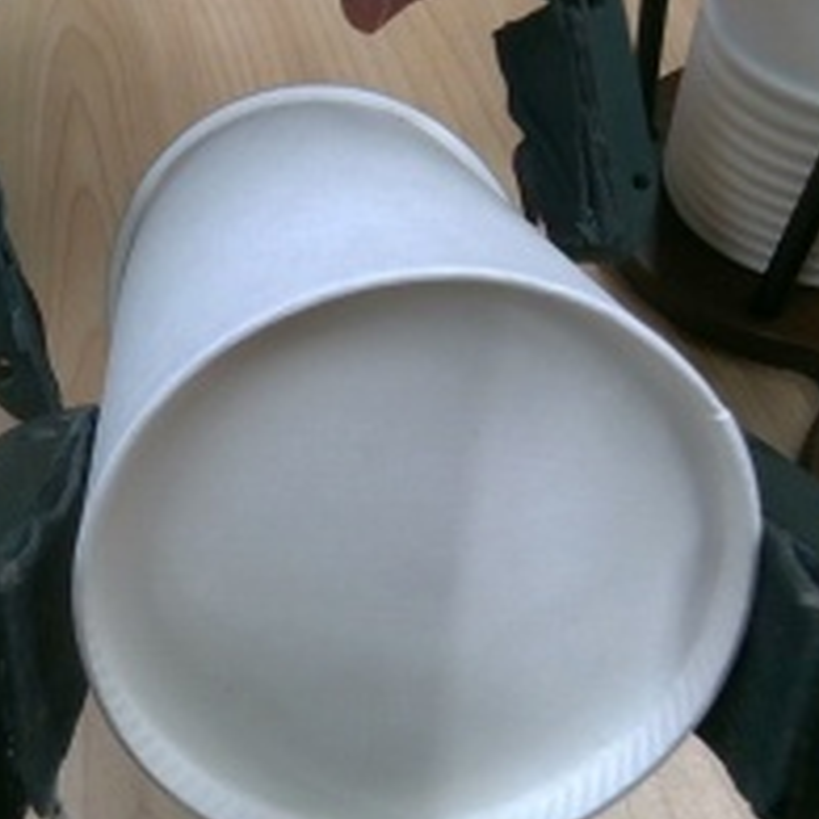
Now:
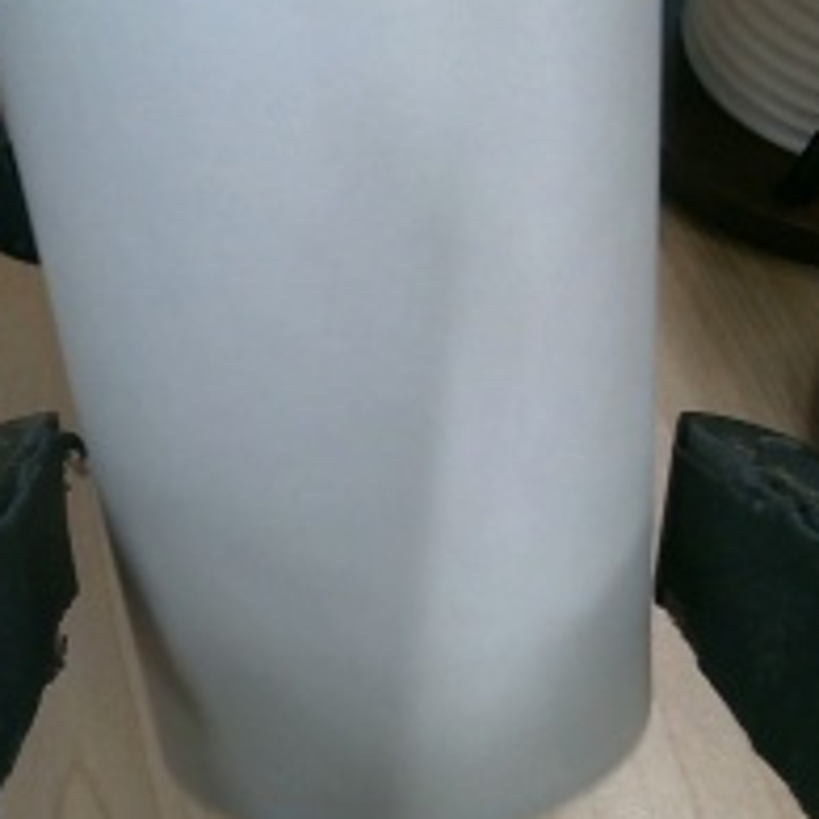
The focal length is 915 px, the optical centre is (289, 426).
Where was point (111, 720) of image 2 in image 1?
hidden
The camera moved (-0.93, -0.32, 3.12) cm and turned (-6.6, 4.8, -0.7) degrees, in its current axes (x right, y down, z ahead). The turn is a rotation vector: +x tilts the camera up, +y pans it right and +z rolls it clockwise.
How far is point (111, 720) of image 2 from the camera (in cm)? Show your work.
Same point in image 1: hidden, so can't triangulate
Estimated depth ≈ 16.0 cm
